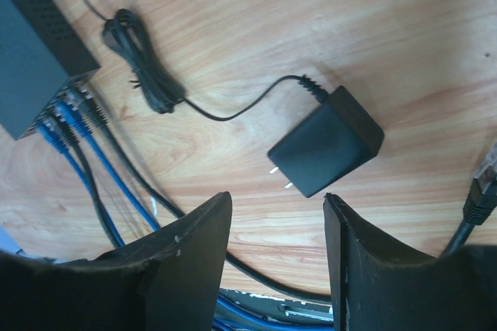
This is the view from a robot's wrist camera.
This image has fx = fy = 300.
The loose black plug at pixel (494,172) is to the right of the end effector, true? yes
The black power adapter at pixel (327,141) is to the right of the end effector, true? yes
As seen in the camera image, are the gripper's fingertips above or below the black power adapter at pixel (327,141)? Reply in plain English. The gripper's fingertips appear below the black power adapter at pixel (327,141) in the camera image.
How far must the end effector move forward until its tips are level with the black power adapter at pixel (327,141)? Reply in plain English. Counting only the direction the gripper points, the black power adapter at pixel (327,141) is ahead of the jaw tips by 1.7 centimeters.
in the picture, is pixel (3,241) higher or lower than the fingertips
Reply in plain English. Pixel (3,241) is lower in the picture.
